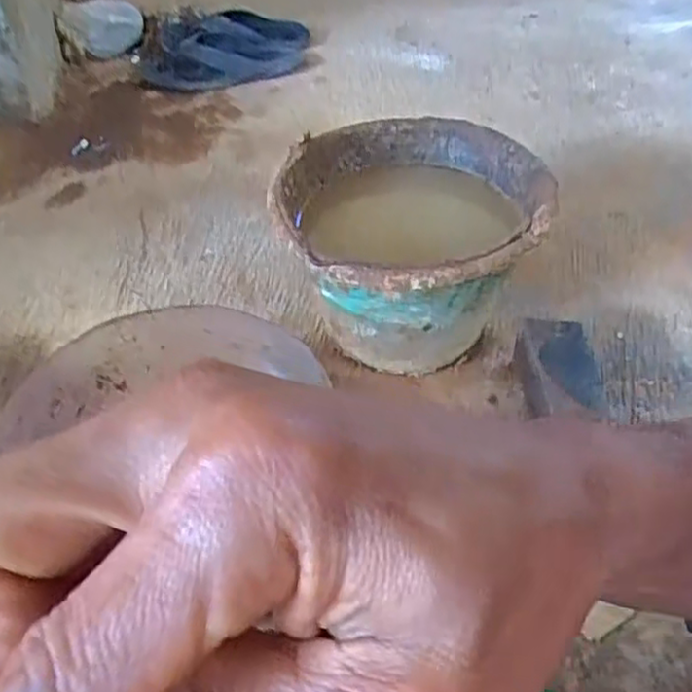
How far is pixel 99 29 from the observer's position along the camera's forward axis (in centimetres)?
126.1

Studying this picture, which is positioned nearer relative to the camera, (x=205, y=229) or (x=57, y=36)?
(x=205, y=229)

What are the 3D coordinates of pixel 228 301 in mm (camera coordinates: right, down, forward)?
(-133, -50, 799)

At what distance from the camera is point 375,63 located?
4.051ft

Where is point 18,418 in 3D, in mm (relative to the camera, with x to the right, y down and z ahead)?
(-253, 56, 548)

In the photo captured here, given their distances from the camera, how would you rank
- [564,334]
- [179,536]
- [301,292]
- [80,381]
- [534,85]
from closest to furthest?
[179,536] → [80,381] → [564,334] → [301,292] → [534,85]

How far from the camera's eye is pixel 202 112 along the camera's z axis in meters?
1.119

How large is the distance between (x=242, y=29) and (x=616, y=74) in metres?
0.637

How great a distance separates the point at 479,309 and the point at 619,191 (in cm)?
36.4

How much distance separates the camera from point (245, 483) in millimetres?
111

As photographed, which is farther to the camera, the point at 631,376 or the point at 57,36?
the point at 57,36

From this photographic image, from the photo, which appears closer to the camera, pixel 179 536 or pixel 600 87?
pixel 179 536

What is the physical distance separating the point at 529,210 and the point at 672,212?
0.303 meters

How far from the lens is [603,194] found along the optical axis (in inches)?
34.43

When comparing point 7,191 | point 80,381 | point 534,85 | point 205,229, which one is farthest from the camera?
point 534,85

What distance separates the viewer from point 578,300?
75.7 cm

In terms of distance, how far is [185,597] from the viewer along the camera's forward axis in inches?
4.30

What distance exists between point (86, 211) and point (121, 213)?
4.2cm

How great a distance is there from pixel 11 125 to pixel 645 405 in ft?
3.174

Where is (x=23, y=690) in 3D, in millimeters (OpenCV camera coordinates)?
(-48, 51, 105)

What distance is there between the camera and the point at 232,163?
1004 millimetres

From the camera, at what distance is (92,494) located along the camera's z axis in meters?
0.127

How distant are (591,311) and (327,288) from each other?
302 millimetres
